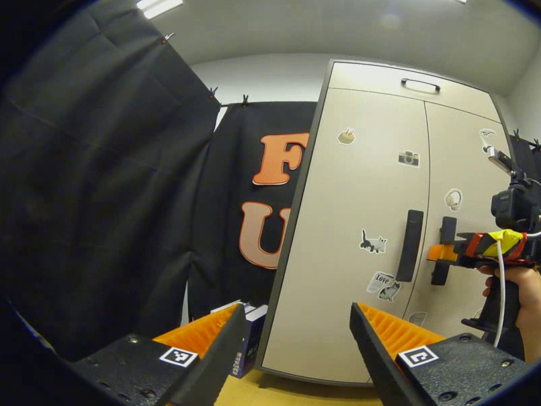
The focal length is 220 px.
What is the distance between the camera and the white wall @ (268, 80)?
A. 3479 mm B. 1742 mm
B

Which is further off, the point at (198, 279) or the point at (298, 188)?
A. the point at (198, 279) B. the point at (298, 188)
A

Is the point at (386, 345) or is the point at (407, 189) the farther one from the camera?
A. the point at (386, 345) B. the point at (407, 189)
B

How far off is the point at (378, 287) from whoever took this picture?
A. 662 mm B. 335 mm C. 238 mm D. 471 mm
B

